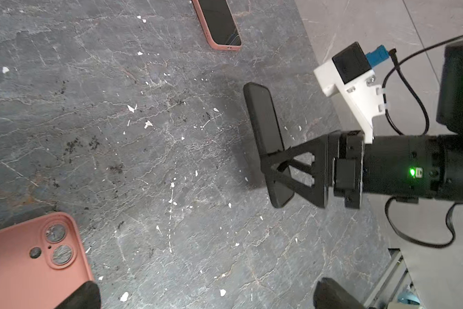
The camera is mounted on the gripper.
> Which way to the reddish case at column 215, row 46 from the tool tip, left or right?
right
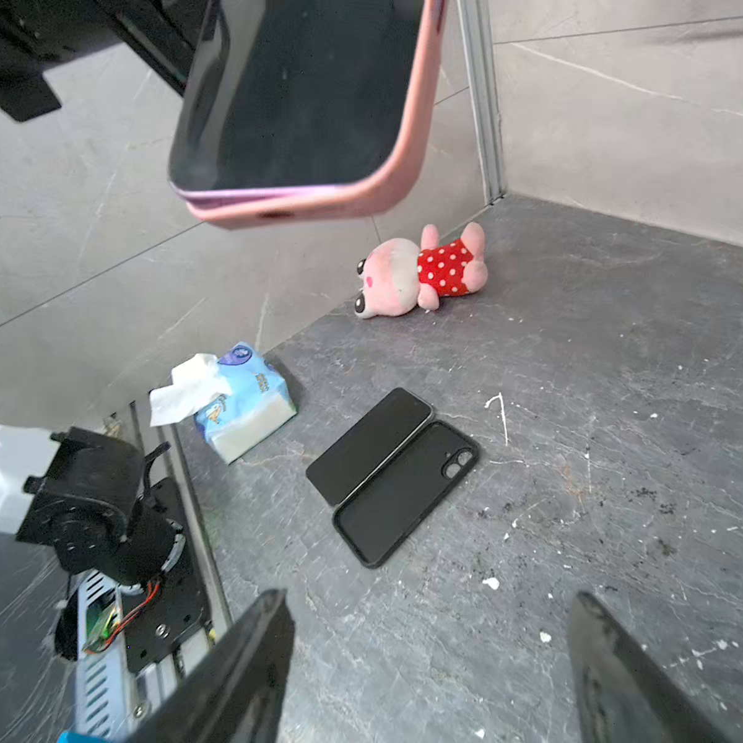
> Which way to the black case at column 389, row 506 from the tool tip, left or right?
left
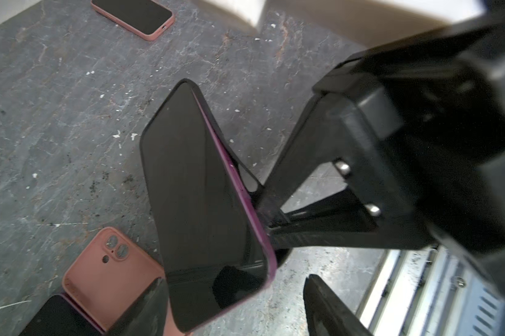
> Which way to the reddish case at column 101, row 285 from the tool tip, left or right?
left
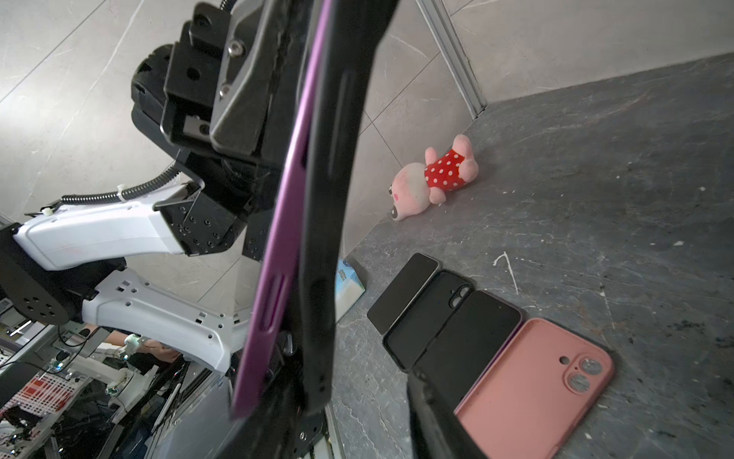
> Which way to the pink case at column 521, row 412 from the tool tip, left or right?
right
